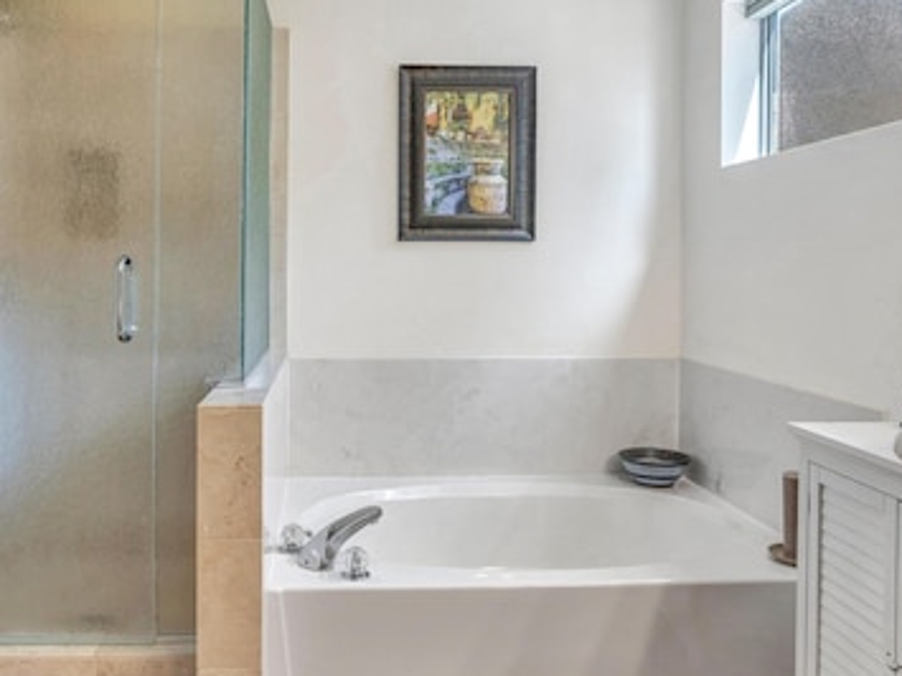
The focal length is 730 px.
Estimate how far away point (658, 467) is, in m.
2.573
